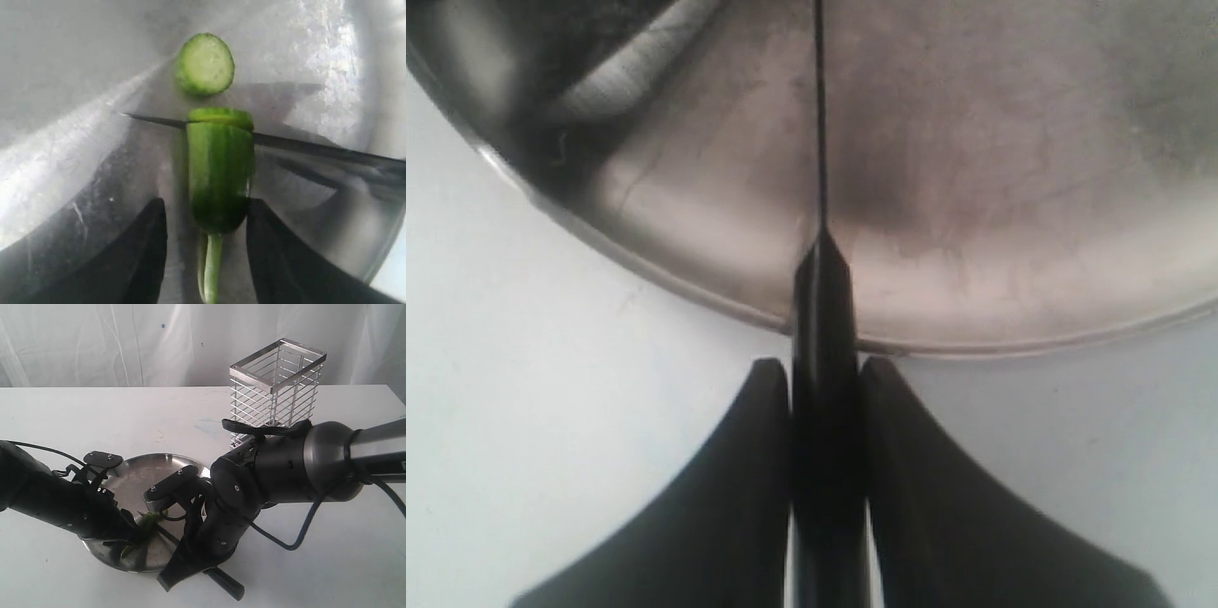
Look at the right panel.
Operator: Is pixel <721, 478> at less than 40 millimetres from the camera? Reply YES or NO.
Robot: NO
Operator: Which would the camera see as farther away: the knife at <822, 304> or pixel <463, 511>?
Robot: Pixel <463, 511>
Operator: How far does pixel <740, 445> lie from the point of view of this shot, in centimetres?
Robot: 9.1 centimetres
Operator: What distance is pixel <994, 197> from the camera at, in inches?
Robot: 6.0 inches
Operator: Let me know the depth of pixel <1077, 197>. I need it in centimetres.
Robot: 15.1 centimetres
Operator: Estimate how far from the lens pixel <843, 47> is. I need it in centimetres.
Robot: 15.4 centimetres
